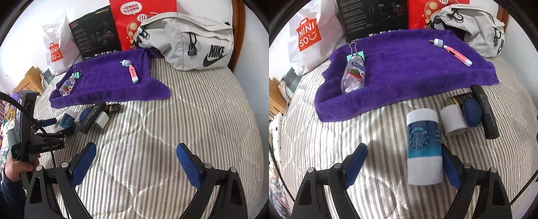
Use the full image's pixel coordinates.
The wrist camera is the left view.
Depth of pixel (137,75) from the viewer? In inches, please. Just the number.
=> 11.0
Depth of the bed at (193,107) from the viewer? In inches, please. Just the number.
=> 8.0
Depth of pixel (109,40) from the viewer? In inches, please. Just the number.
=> 13.3
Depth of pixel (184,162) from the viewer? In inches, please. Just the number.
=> 3.4
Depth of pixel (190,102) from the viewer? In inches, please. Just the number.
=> 8.3
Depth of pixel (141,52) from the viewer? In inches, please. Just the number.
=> 12.1
